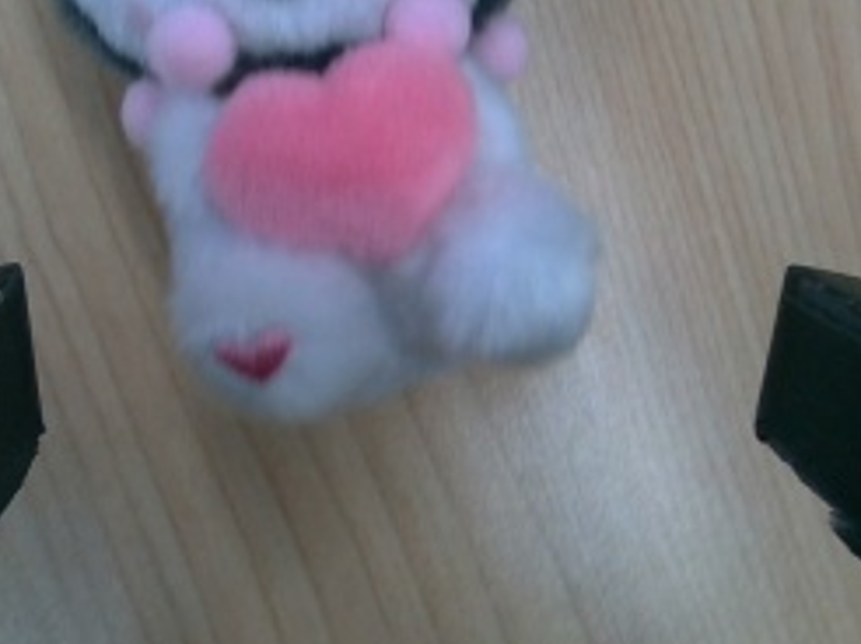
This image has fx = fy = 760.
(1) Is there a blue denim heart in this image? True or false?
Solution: false
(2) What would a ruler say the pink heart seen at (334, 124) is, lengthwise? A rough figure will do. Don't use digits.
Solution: three centimetres
